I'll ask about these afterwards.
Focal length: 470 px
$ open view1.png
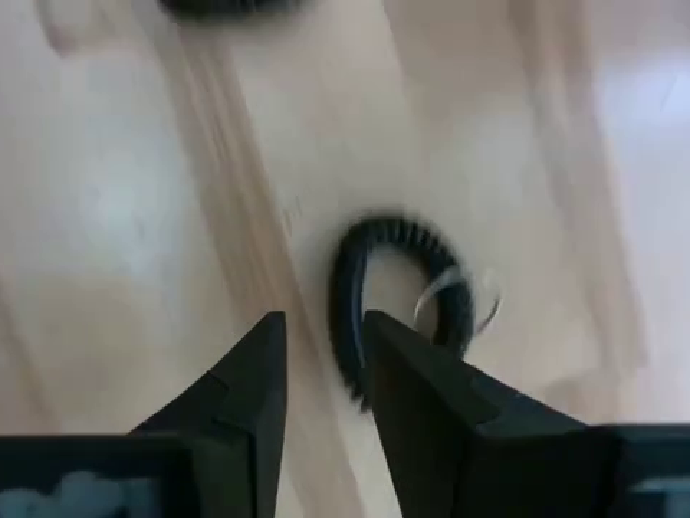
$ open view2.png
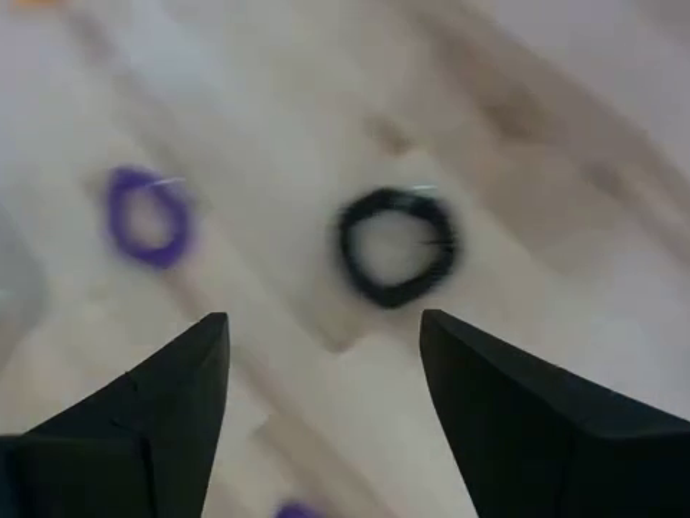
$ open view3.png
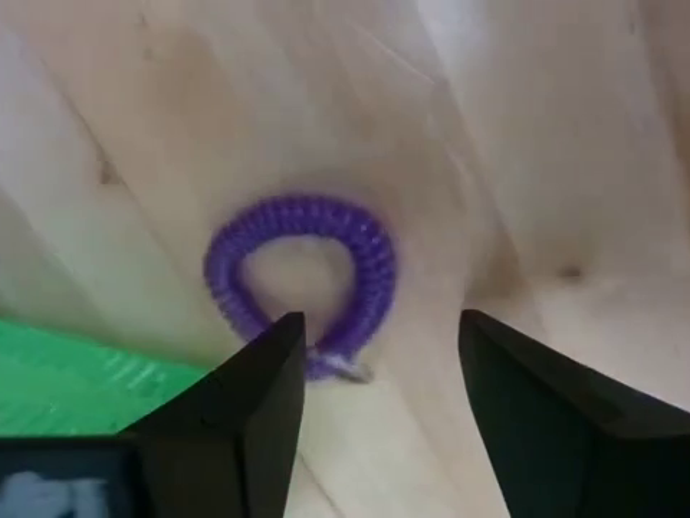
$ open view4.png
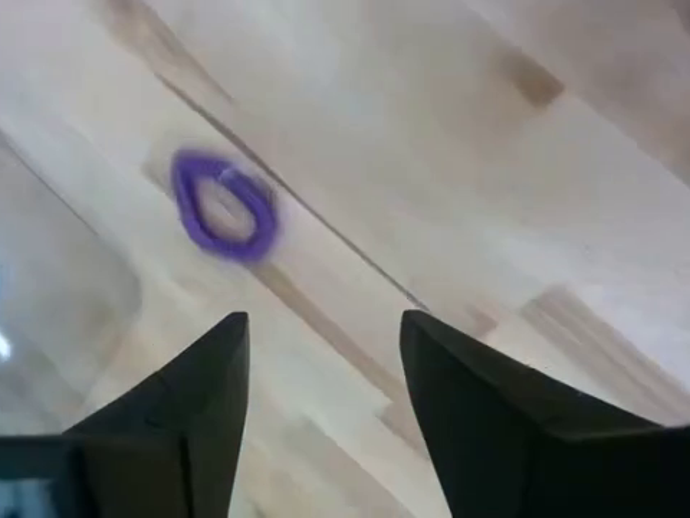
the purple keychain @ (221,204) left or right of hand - left
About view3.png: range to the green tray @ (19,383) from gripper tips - 12 centimeters
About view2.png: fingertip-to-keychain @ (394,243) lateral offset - 3 centimeters to the right
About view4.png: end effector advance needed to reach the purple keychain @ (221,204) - 11 centimeters
